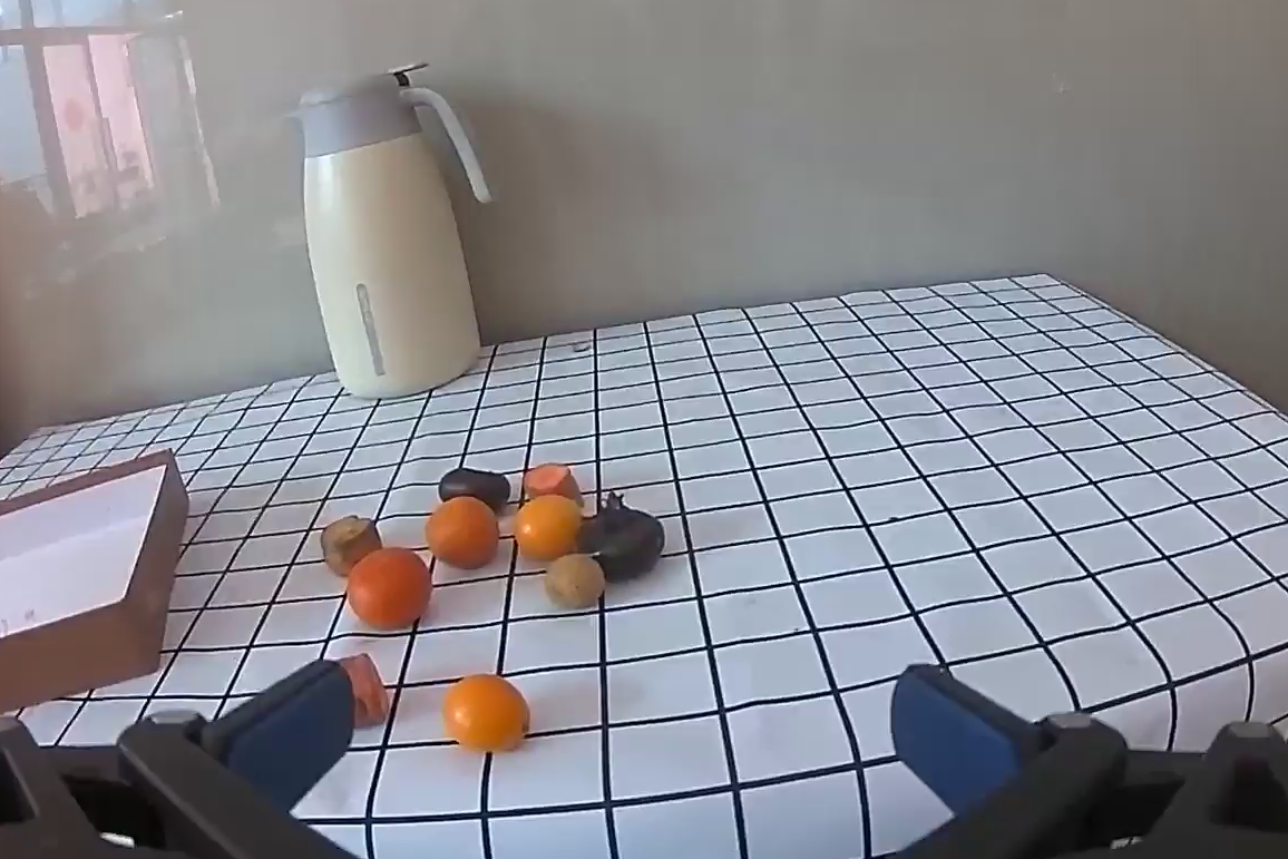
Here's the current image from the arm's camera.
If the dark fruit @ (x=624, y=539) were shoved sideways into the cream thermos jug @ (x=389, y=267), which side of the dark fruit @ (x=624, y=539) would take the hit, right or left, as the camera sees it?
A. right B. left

B.

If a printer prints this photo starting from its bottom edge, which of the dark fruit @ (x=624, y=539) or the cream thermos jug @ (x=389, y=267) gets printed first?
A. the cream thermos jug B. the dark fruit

B.

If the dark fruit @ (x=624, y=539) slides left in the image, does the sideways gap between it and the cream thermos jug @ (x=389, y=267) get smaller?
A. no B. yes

B.

